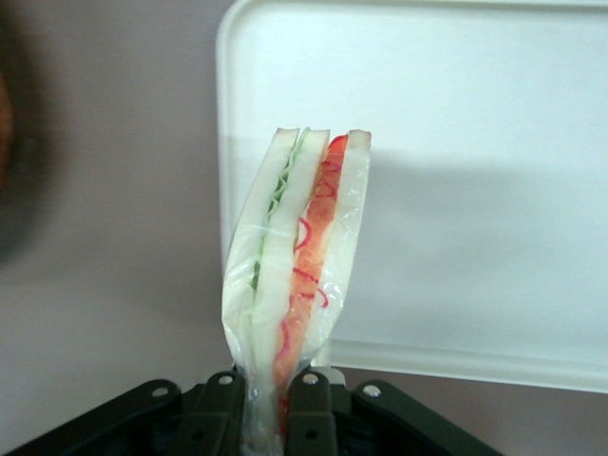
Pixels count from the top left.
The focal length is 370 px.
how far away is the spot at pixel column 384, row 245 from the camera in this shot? around 27 cm
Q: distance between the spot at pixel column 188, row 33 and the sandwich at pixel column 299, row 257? around 19 cm
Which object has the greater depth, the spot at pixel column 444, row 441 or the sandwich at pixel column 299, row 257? the sandwich at pixel column 299, row 257
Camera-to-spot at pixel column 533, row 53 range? around 22 cm
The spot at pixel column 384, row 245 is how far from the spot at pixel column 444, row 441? around 19 cm
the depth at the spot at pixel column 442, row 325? around 29 cm
